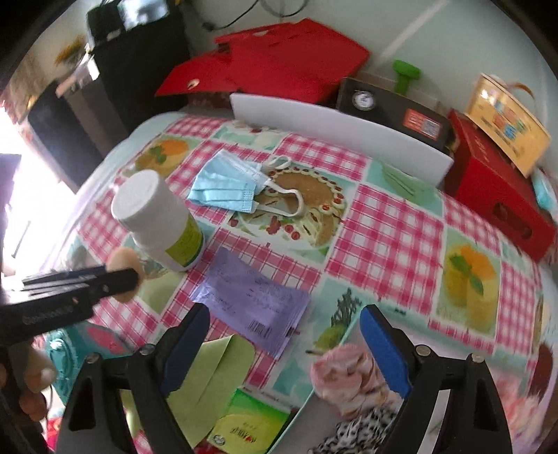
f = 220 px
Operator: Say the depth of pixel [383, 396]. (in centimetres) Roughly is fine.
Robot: 13
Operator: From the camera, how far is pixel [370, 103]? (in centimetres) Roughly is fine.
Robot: 24
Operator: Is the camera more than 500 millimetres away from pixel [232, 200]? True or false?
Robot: false
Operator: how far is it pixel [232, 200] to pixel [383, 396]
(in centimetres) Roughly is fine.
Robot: 24
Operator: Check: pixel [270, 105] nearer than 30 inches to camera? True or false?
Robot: true
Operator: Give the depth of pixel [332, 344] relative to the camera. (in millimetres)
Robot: 171
